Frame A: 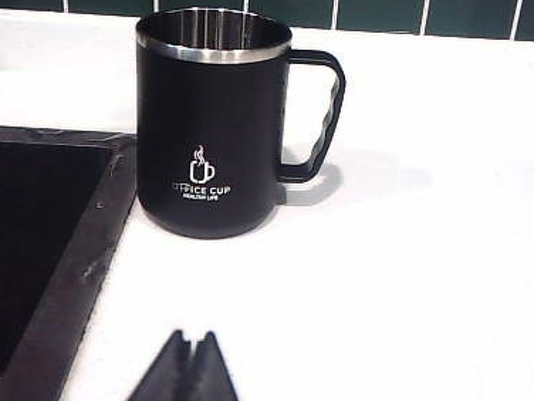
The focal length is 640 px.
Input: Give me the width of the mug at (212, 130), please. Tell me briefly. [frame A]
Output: About 0.111 m.
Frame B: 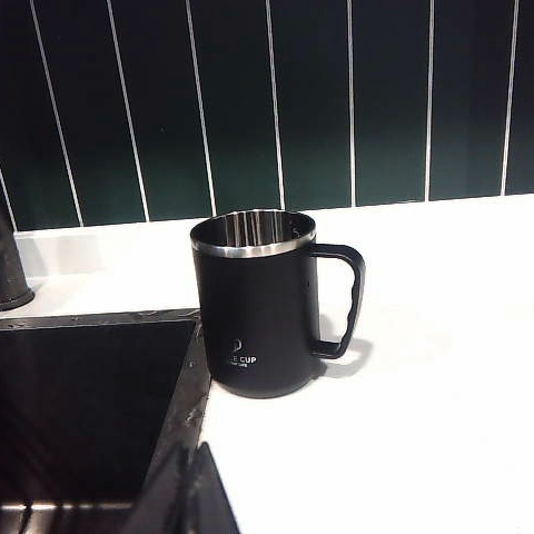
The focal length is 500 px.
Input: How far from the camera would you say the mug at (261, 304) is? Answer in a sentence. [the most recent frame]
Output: Its depth is about 0.319 m.
